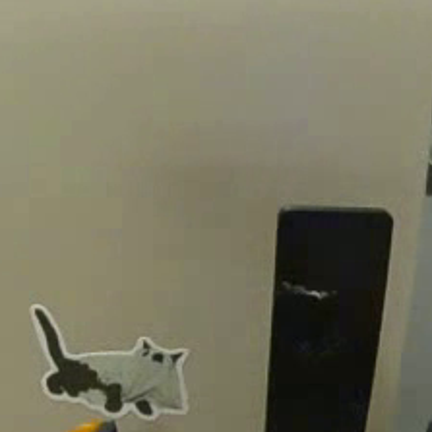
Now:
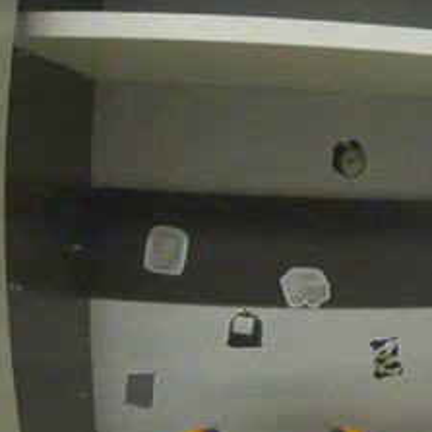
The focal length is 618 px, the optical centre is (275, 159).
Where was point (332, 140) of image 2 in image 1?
out of view
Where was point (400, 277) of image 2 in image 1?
hidden
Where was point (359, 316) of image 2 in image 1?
hidden
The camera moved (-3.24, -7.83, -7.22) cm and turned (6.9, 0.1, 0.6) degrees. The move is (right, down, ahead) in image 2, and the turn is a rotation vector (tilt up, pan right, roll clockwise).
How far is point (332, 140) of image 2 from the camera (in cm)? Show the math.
In image 1: out of view, so can't triangulate
Depth by eye ≈ 58.5 cm
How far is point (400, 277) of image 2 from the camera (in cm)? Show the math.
In image 1: hidden, so can't triangulate
Depth by eye ≈ 59.6 cm
